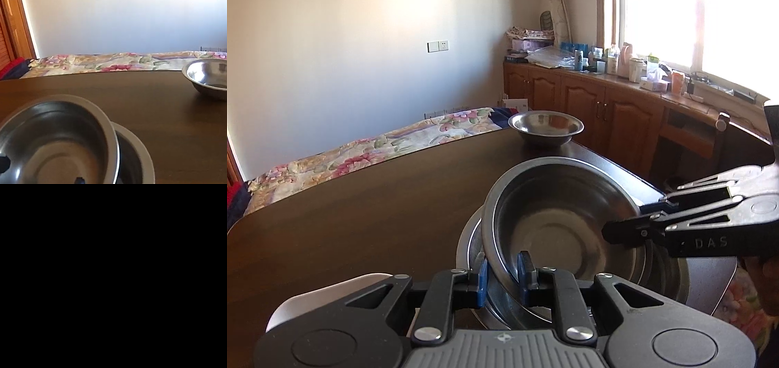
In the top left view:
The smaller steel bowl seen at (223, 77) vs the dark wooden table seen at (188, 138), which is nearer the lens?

the dark wooden table

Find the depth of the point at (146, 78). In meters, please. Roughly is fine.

0.41 meters

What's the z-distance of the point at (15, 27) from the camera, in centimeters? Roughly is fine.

202 centimeters

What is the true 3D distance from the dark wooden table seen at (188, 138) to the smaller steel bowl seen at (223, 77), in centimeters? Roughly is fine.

16 centimeters

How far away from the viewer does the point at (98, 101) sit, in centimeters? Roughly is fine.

35 centimeters

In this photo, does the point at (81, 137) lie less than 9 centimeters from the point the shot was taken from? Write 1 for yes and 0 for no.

0

